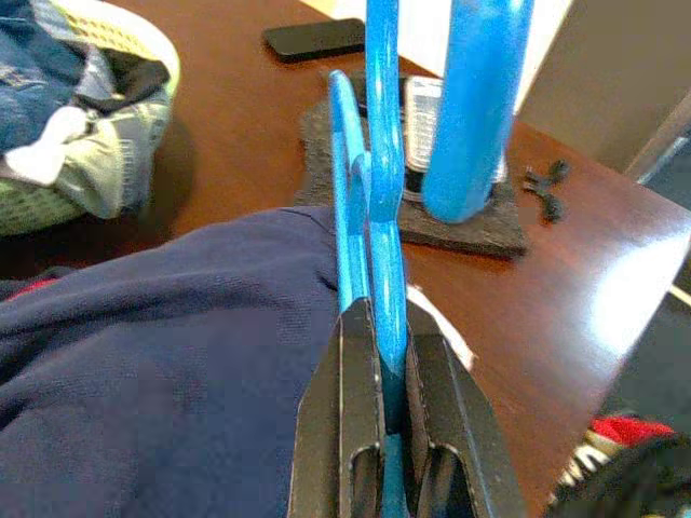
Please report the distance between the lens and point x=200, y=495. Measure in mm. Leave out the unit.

119

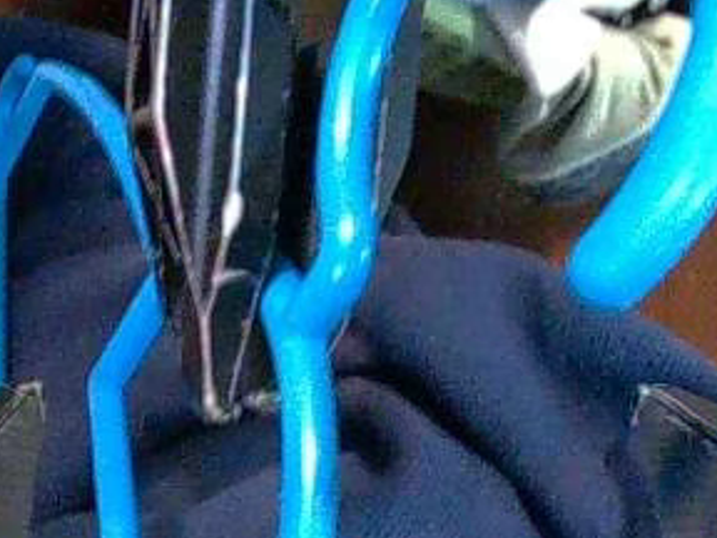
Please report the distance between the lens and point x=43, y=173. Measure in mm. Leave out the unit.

236

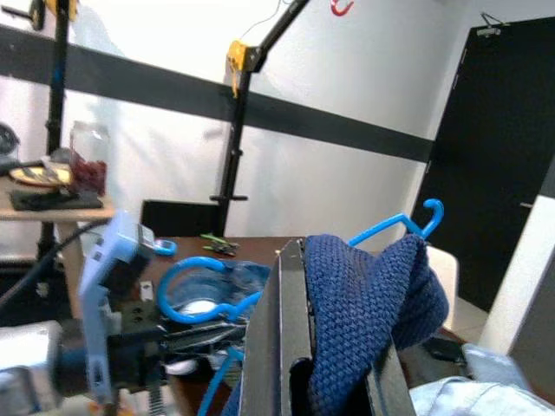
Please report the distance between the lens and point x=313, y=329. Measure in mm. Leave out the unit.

69

